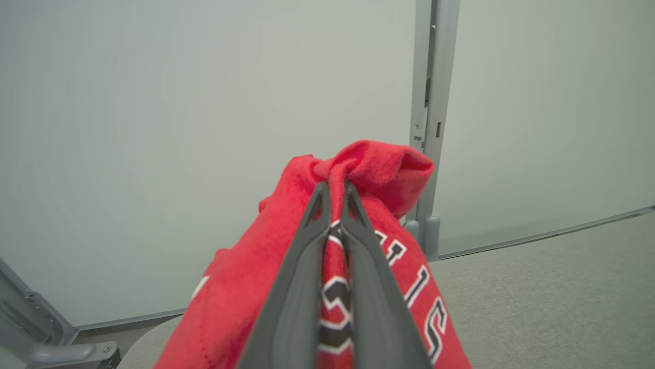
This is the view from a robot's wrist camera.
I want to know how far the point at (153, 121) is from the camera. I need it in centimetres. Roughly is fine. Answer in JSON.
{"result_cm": 45}
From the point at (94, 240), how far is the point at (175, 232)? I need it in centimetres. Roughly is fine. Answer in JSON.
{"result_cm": 19}
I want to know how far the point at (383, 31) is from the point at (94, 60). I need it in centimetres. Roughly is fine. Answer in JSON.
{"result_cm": 49}
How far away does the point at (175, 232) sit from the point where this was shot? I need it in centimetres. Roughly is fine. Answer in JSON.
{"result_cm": 57}
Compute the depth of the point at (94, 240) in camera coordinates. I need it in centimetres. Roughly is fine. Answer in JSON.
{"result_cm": 56}
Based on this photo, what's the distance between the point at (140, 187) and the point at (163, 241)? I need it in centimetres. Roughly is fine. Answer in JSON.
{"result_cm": 15}
